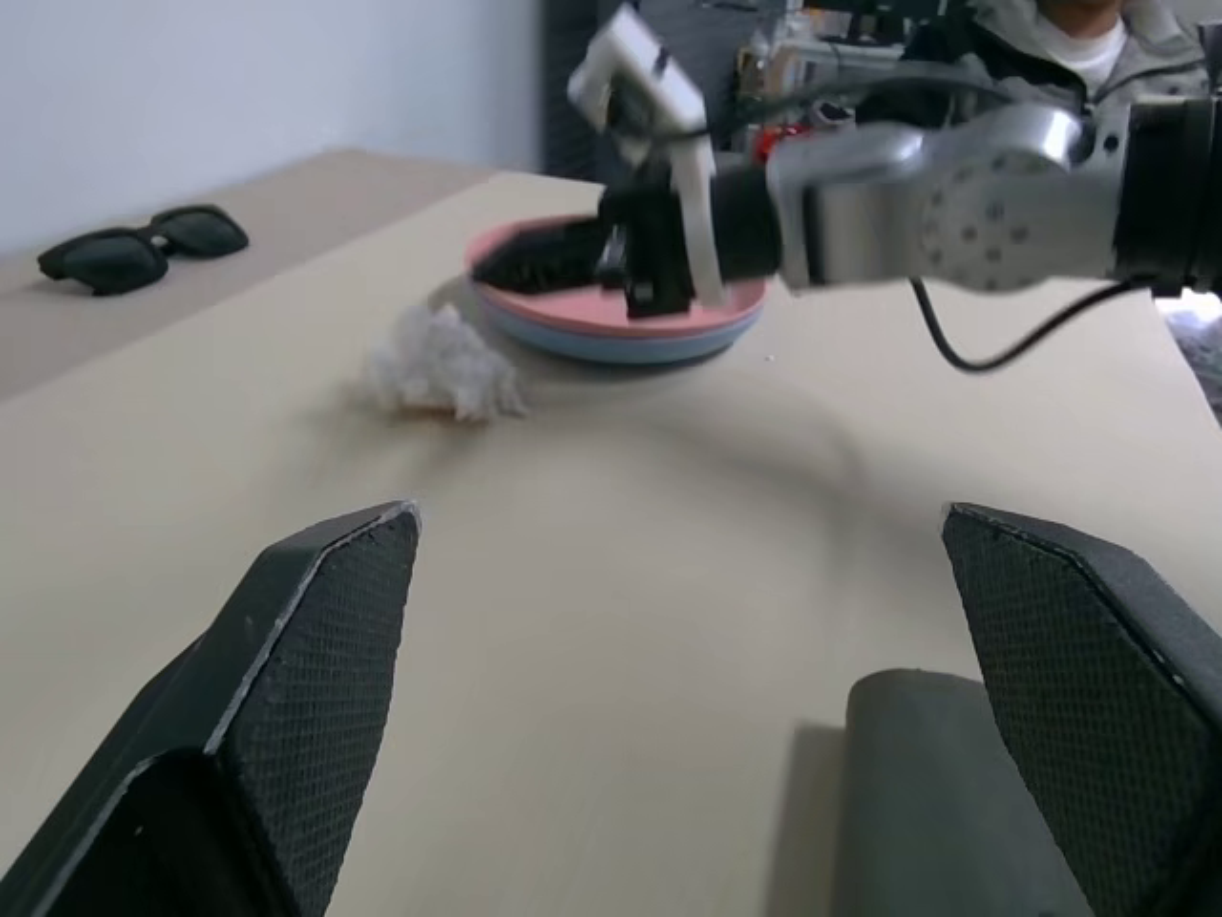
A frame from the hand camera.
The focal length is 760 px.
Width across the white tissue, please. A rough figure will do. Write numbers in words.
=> Three inches
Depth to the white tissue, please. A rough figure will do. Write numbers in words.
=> Fourteen inches
